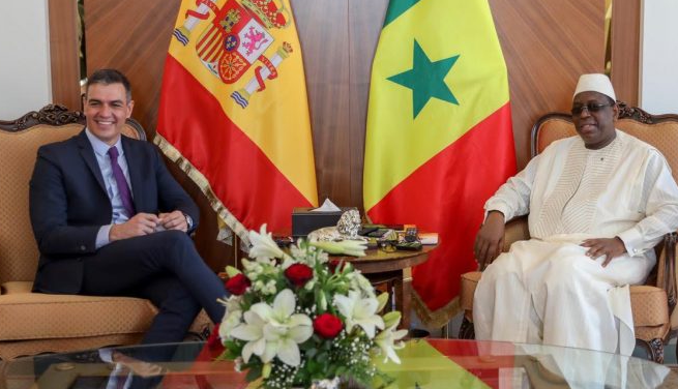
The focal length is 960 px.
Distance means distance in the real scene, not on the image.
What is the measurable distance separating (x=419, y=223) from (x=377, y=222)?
0.63 ft

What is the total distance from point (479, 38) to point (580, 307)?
139 cm

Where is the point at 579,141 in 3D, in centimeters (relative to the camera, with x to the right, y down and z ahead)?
(103, -23, 413)

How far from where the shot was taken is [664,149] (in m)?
4.14

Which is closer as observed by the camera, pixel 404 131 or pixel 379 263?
pixel 379 263

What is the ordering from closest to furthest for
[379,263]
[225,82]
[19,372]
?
[19,372] → [379,263] → [225,82]

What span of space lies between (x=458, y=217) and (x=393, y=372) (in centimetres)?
194

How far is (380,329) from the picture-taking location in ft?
6.92

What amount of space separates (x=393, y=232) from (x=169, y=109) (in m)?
1.24

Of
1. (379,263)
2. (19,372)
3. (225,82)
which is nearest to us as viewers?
(19,372)

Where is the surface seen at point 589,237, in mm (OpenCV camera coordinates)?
(1003, 172, 3868)

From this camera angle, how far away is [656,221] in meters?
3.72

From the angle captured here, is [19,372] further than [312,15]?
No

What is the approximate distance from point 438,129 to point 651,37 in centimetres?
109

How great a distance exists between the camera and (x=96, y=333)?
339 cm

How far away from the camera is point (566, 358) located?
8.82 feet

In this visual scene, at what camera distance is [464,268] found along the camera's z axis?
440 centimetres

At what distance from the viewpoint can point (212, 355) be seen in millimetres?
2694

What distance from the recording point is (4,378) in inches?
101

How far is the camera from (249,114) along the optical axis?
14.2 feet

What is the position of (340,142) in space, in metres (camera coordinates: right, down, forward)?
(0.00, -0.25, 4.54)

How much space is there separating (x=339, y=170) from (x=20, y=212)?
1.46 meters
